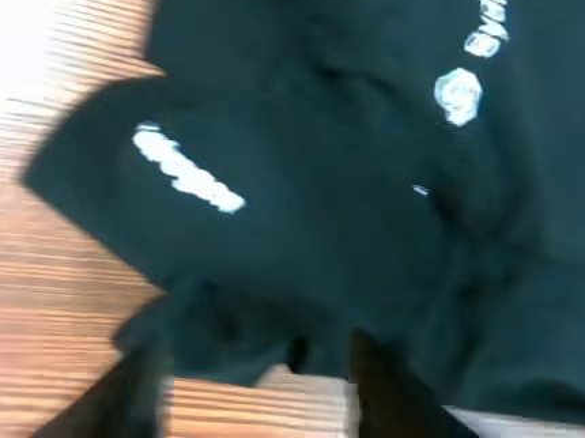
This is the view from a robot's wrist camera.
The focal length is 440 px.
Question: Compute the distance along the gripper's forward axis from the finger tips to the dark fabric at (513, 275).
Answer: About 5 in.

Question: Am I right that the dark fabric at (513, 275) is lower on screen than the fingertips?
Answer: No.

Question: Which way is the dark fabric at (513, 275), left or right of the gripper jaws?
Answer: Right.

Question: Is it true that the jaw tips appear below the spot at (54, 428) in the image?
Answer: No.

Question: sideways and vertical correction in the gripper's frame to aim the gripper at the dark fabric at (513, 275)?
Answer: 5 in right, 3 in down.

